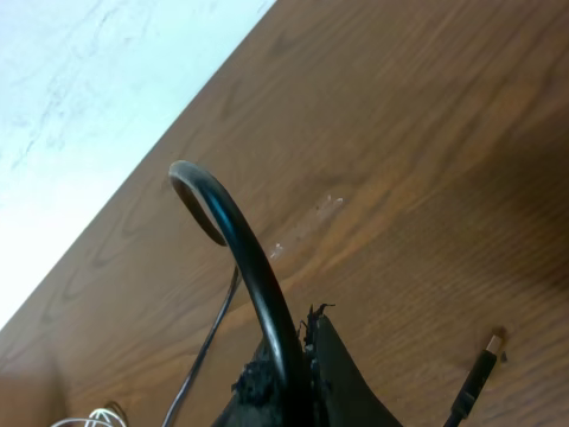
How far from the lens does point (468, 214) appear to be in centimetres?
22.5

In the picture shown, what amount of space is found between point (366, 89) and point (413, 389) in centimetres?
22.4

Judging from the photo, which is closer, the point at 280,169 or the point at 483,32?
the point at 483,32

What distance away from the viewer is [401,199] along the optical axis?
0.26m

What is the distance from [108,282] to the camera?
0.54 metres

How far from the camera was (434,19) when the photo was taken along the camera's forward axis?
28.8cm

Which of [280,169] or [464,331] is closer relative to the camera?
[464,331]

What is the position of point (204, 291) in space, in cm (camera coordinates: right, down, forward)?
(-7.9, 7.7, 38.1)

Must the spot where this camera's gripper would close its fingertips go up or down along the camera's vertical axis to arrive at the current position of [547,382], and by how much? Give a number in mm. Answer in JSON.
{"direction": "down", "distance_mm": 44}

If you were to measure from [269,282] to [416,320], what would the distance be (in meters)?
0.18

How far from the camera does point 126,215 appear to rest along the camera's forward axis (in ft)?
1.88

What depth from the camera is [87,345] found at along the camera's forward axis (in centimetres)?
52.9

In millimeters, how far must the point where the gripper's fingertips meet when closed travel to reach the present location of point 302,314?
197

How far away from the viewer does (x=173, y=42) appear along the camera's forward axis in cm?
47.7

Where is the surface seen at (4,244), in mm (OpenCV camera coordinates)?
(-489, 55, 673)

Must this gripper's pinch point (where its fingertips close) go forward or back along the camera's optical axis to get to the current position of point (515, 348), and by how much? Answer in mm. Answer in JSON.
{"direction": "forward", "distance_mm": 93}

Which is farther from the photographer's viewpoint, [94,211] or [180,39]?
[94,211]

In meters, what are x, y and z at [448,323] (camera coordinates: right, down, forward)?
(0.092, 0.061, 0.213)

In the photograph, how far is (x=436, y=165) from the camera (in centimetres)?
24.9

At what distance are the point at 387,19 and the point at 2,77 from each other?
451 millimetres

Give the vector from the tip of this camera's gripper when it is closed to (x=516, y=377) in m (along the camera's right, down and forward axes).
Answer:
(0.112, 0.045, 0.089)

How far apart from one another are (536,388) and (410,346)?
0.211 ft

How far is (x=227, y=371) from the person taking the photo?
0.32 m

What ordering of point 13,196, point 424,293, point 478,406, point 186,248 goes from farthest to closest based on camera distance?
point 13,196
point 186,248
point 424,293
point 478,406

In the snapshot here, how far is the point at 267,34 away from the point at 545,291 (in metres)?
0.40

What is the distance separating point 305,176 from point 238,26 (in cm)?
26.1

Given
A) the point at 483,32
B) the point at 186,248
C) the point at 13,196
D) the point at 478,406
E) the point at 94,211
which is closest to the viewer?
the point at 478,406
